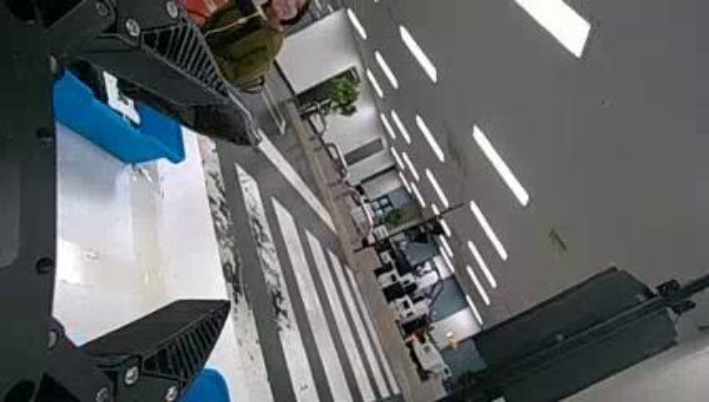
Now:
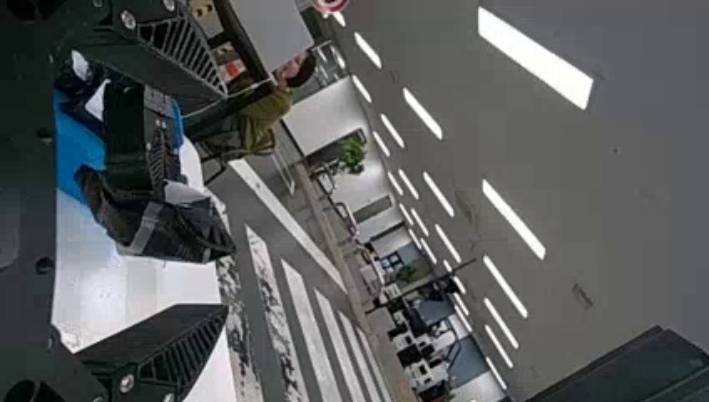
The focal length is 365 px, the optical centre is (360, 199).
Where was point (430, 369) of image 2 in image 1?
[413, 304]
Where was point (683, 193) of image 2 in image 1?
[660, 146]
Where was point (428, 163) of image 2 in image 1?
[421, 106]
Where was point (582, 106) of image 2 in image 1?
[577, 53]
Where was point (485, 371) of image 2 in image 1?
[464, 307]
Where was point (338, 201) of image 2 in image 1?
[329, 142]
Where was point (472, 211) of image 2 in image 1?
[462, 158]
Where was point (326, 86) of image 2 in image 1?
[320, 18]
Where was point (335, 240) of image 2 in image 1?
[325, 181]
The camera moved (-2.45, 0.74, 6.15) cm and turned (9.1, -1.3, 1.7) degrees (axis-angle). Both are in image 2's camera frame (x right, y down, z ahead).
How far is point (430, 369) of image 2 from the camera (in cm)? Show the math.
Match in image 1: (413, 304)
Lens distortion: small
Corrected for the turn = (413, 304) rotated by (-9.1, 1.3, -1.7) degrees = (429, 369)
Parallax in x = 429 − 430 = -1 px, too small to triangulate
Depth by eye ≈ 794.8 cm
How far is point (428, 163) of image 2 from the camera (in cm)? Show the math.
Match in image 1: (421, 106)
Lens distortion: small
Corrected for the turn = (421, 106) rotated by (-9.1, 1.3, -1.7) degrees = (426, 164)
Parallax in x = 426 − 428 = -2 px, too small to triangulate
Depth by eye ≈ 698.8 cm
